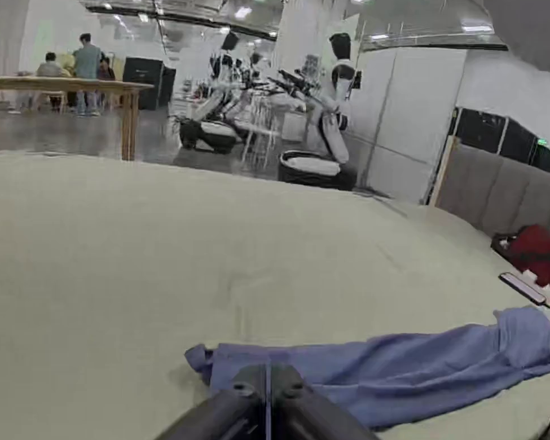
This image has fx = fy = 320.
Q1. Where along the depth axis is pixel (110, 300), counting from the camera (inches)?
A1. 15.2 inches

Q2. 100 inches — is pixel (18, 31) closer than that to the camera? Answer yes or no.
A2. no

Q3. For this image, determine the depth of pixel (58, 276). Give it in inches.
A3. 15.7 inches

